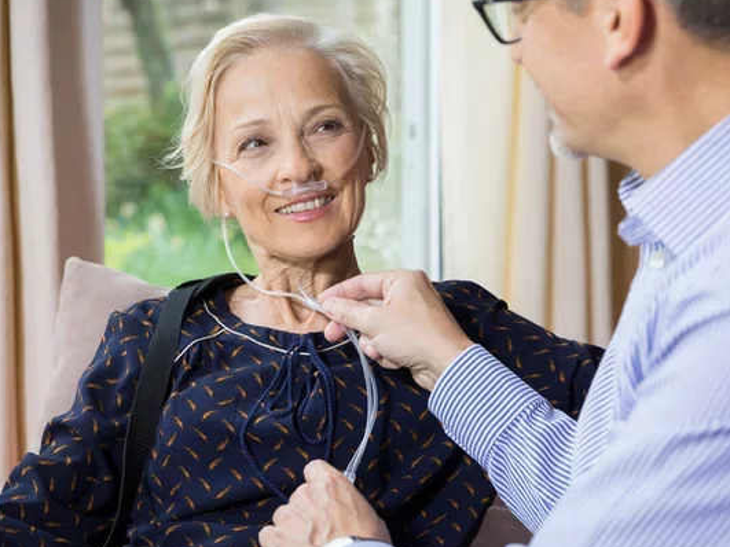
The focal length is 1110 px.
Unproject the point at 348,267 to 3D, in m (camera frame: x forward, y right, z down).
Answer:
(1.82, -0.03, -0.01)

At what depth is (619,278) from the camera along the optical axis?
328cm

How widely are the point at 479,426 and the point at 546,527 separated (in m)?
0.44

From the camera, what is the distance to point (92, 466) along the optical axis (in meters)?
1.64

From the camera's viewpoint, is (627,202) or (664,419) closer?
(664,419)

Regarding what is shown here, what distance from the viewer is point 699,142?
3.21 ft

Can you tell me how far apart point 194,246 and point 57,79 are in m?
1.08

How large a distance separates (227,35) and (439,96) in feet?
5.29

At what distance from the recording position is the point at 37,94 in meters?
2.36

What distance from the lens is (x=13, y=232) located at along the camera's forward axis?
242cm

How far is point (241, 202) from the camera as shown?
1770 millimetres

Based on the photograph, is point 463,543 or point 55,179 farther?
point 55,179

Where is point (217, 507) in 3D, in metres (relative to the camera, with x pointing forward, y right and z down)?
(1.61, -0.21, 0.34)

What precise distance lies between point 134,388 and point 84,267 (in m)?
0.42

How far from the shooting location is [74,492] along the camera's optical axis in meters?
1.61

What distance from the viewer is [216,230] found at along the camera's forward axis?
11.4ft

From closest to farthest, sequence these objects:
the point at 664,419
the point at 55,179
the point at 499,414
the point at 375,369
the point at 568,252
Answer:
the point at 664,419
the point at 499,414
the point at 375,369
the point at 55,179
the point at 568,252

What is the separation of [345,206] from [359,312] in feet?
0.78

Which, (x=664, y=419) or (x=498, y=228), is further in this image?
(x=498, y=228)

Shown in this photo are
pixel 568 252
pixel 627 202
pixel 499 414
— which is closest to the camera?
pixel 627 202

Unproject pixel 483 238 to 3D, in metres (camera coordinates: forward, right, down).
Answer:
(3.10, 0.33, -0.10)

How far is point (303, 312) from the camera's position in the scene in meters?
1.80

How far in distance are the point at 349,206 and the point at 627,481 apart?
928mm
